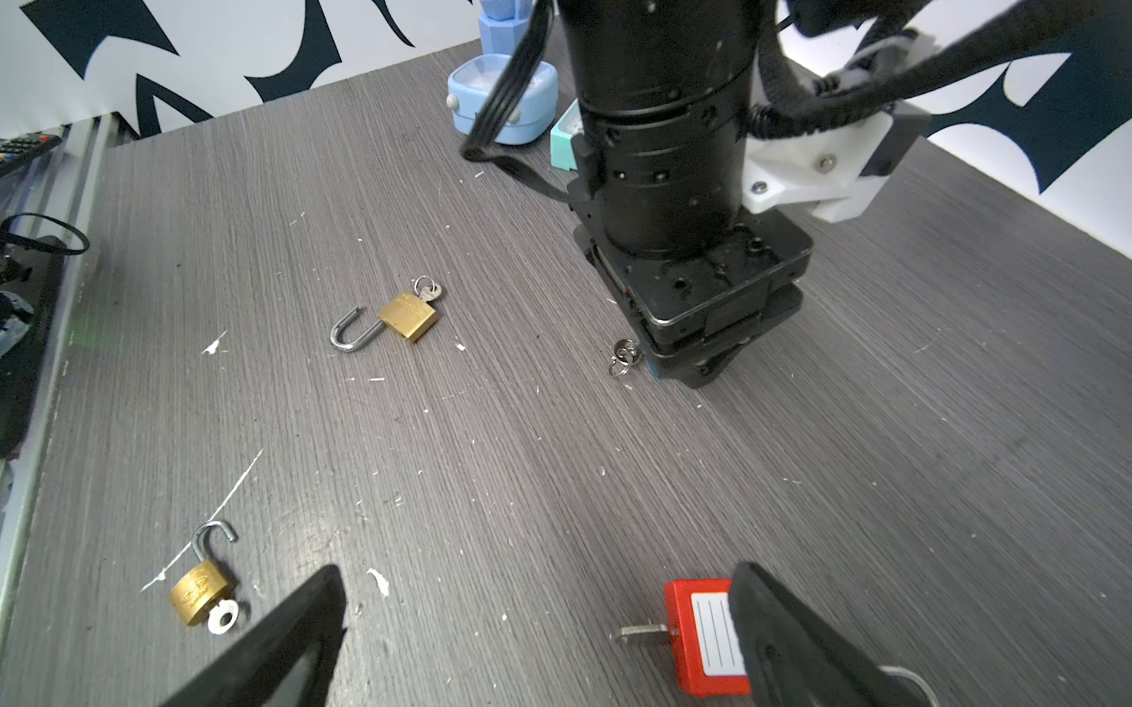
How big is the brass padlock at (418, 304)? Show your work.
True span: about 4.7 cm
Opposite edges: (393, 330), (438, 285)
Span in the image = sqrt((438 - 393)^2 + (330 - 285)^2) = 64 px
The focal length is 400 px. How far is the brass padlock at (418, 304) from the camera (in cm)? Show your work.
Depth = focal length * true span / span in the image = 400 * 4.7 / 64 = 29.4 cm
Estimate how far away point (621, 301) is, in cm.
17.3
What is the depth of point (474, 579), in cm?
20.0
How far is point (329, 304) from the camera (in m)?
0.298
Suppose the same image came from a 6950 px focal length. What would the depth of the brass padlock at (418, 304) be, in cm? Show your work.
Depth = focal length * true span / span in the image = 6950 * 4.7 / 64 = 510.4 cm
